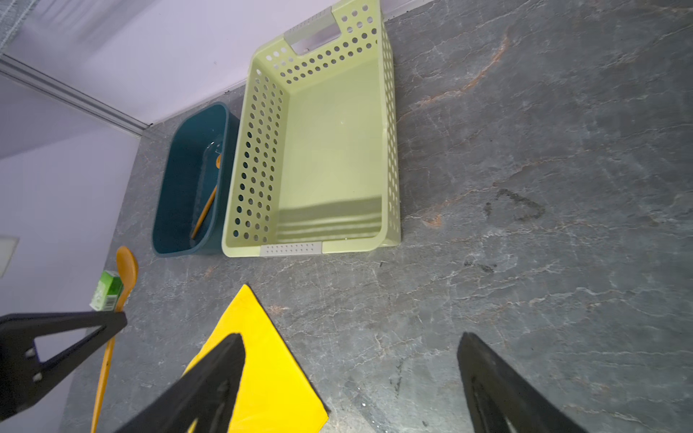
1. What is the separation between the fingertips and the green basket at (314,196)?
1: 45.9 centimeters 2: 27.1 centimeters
2: 27.1 centimeters
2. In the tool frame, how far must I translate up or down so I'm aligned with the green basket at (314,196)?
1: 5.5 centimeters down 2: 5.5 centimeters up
1: 5.5 centimeters down
